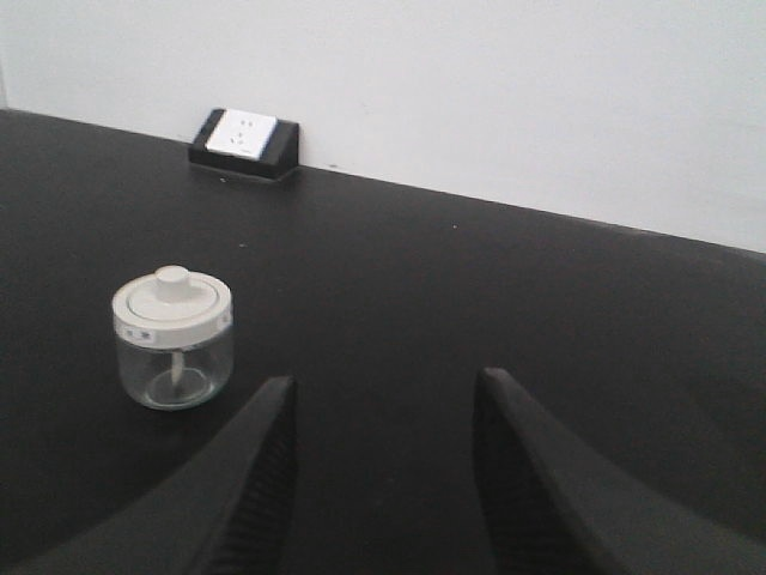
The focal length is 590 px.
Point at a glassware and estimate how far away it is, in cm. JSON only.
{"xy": [174, 338], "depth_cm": 40.9}
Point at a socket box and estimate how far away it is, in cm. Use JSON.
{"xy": [244, 141], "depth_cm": 90.7}
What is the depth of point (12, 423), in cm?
42.6
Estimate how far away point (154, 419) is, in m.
0.444
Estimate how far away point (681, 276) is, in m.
0.745
